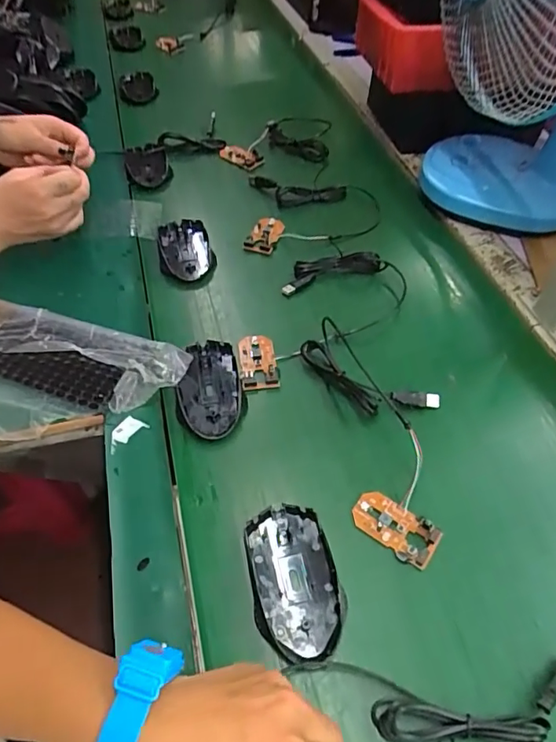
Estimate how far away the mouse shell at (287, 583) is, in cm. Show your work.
Opposite edges: (283, 504), (304, 662)
Actual size ≈ 12.0 cm
Apparent size = √((304 − 283)² + (662 − 504)²) = 159 px
Focal length ≈ 510 px
Depth = focal length × actual size ÷ apparent size = 510 × 12.0 ÷ 159 = 38.5 cm
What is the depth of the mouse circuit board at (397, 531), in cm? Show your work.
Opposite edges: (353, 506), (434, 553)
Actual size ≈ 7.5 cm
Apparent size = √((434 − 353)² + (553 − 506)²) = 94 px
Depth = focal length × actual size ÷ apparent size = 510 × 7.5 ÷ 94 = 40.7 cm
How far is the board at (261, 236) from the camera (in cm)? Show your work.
Opposite edges: (275, 218), (255, 253)
Actual size ≈ 5.1 cm
Apparent size = √((275 − 255)² + (253 − 218)²) = 40 px
Depth = focal length × actual size ÷ apparent size = 510 × 5.1 ÷ 40 = 65.0 cm
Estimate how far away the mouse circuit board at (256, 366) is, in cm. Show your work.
Opposite edges: (258, 335), (258, 390)
Actual size ≈ 5.6 cm
Apparent size = 390 − 335 = 55 px
Depth = focal length × actual size ÷ apparent size = 510 × 5.6 ÷ 55 = 51.9 cm
